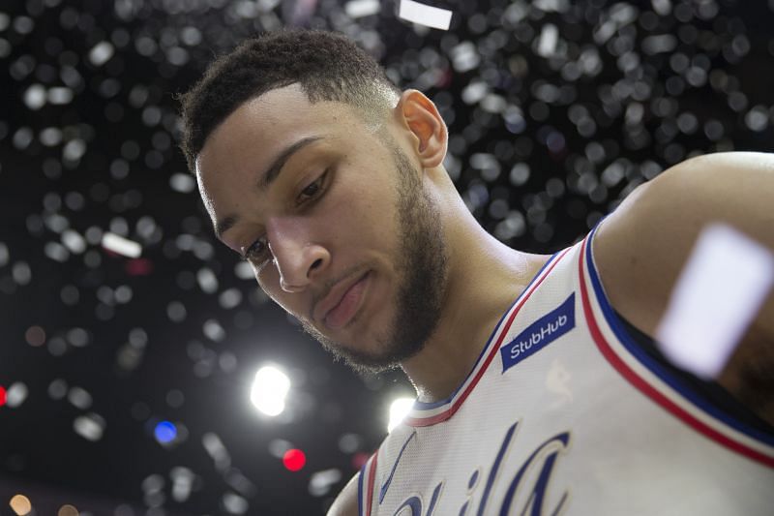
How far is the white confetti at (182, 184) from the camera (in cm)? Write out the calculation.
Opposite edges: (169, 183), (194, 183)
Actual span ≈ 10.5 cm
Span in pixels = 194 − 169 = 25 px
Focal length ≈ 730 px
Distance = focal length × actual span ÷ span in pixels = 730 × 10.5 ÷ 25 = 306.6 cm
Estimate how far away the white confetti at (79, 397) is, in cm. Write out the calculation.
Opposite edges: (68, 391), (90, 405)
Actual span ≈ 12.2 cm
Span in pixels = √((90 − 68)² + (405 − 391)²) = 26 px
Distance = focal length × actual span ÷ span in pixels = 730 × 12.2 ÷ 26 = 342.5 cm
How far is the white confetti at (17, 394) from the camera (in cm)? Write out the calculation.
Opposite edges: (16, 382), (16, 407)
Actual span ≈ 12.0 cm
Span in pixels = 407 − 382 = 25 px
Distance = focal length × actual span ÷ span in pixels = 730 × 12.0 ÷ 25 = 350.4 cm
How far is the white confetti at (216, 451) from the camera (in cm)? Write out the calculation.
Opposite edges: (205, 433), (228, 469)
Actual span ≈ 20.8 cm
Span in pixels = √((228 − 205)² + (469 − 433)²) = 43 px
Distance = focal length × actual span ÷ span in pixels = 730 × 20.8 ÷ 43 = 353.1 cm
